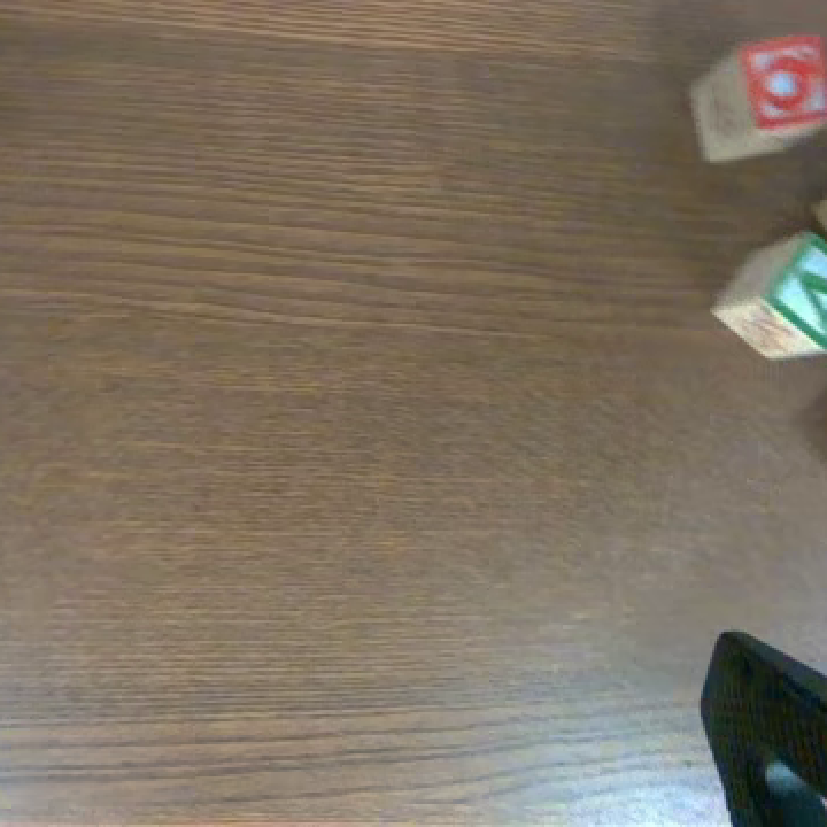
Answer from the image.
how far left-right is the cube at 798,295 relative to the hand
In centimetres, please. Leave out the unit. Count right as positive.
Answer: 15.3
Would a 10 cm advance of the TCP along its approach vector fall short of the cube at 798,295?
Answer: yes
